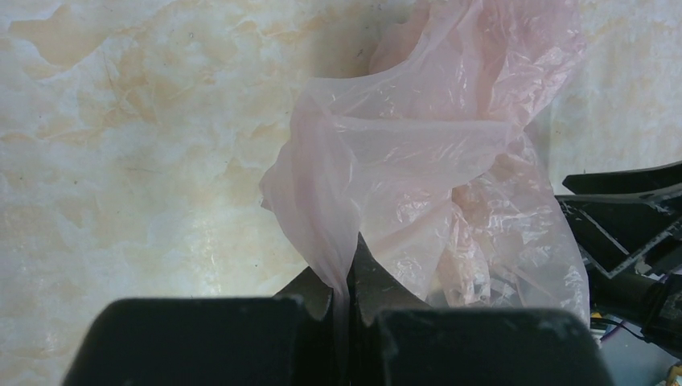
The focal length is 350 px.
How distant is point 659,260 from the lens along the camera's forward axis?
25.5 cm

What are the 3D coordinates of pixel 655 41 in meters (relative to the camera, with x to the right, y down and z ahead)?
(0.396, -0.195, 0.442)

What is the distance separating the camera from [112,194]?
217 millimetres

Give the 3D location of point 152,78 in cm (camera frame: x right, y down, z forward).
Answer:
(-12.2, -7.2, 21.6)

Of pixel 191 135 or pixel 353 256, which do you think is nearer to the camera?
pixel 353 256

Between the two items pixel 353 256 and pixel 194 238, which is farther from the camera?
pixel 194 238

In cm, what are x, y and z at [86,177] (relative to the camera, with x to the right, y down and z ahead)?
(-15.9, -1.0, 21.0)

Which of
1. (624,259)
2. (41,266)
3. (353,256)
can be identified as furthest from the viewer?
(624,259)

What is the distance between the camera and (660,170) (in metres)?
0.301

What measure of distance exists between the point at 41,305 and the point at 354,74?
0.855 ft

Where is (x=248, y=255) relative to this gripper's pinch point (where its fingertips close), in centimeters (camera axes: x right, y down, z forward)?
(-7.5, 2.8, 11.4)

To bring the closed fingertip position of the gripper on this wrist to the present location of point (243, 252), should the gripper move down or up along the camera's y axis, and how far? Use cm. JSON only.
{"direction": "down", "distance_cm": 2.5}

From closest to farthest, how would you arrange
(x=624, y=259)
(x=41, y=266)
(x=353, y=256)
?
(x=353, y=256) → (x=41, y=266) → (x=624, y=259)

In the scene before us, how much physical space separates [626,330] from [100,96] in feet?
2.366

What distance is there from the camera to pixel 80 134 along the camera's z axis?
205 millimetres

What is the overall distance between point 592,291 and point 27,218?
582 millimetres

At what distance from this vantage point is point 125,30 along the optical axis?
0.205 metres

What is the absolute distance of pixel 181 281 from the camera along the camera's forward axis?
0.245m

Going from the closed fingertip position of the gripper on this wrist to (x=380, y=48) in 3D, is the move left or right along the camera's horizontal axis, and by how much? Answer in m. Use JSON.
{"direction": "right", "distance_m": 0.027}

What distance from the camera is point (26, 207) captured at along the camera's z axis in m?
0.200

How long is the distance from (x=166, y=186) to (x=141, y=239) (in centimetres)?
3.9

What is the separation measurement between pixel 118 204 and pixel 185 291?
0.075m

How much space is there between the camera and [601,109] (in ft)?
1.377

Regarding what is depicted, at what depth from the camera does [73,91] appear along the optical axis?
0.200m

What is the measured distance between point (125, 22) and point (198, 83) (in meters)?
0.051

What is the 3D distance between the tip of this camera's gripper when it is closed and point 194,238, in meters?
0.144
